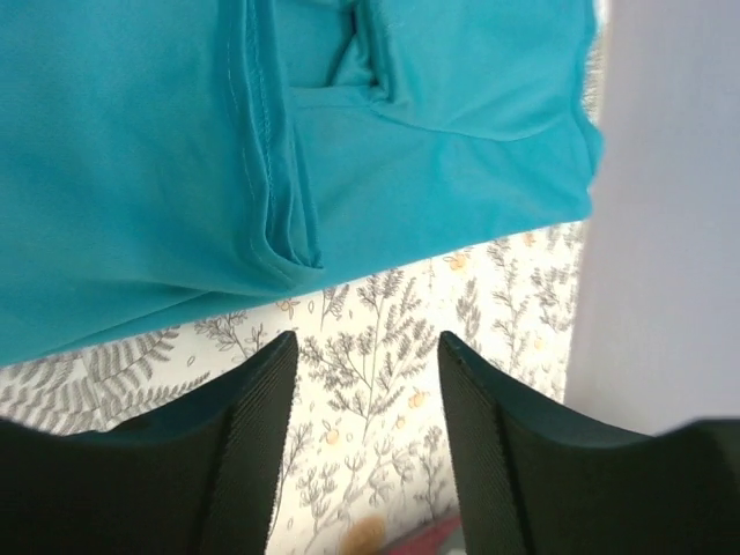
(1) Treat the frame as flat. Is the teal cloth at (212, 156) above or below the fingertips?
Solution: above
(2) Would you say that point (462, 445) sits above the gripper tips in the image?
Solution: no
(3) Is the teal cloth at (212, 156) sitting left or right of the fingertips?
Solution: left
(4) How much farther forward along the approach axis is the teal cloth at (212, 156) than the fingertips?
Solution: 8 cm
